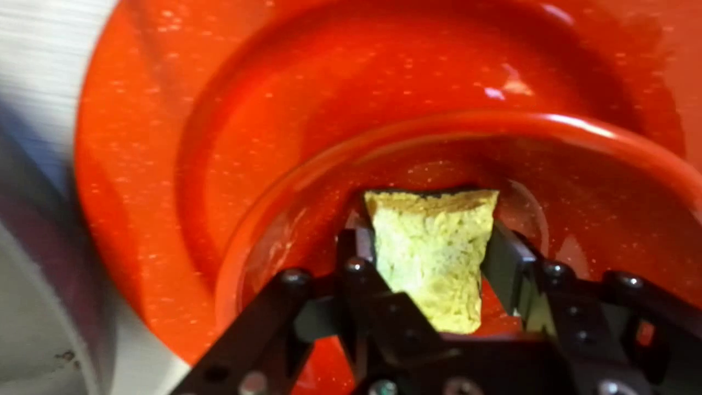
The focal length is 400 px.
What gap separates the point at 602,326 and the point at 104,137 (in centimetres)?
17.4

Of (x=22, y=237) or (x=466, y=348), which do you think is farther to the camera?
(x=22, y=237)

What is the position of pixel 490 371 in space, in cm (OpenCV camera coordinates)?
(3.0, 3.8, 8.7)

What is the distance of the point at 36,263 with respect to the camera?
145 millimetres

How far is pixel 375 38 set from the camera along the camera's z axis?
0.144 metres

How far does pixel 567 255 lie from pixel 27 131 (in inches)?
9.65

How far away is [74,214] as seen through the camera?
19.6 cm

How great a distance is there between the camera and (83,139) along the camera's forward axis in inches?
6.14

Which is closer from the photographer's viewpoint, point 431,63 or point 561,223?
point 431,63

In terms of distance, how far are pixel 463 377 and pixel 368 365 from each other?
3.6 centimetres

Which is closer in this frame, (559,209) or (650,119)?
(650,119)

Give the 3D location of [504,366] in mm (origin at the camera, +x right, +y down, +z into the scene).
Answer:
(34, 37, 89)

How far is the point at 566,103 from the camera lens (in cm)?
14.9

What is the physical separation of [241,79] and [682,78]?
0.152 m

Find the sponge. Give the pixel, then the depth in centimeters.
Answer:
(431, 264), 15.9 centimeters

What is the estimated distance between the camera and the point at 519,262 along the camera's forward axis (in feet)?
0.432

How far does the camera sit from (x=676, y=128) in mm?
142

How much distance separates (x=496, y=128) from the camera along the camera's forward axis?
12.9 centimetres
